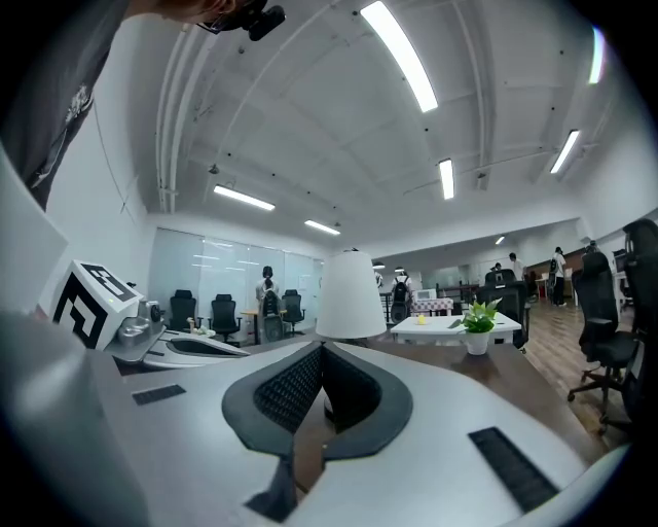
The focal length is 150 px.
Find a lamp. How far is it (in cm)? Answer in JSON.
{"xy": [351, 296], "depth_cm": 29.6}
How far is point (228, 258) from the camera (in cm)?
333.0
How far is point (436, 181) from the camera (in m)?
3.085
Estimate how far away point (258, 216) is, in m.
4.011
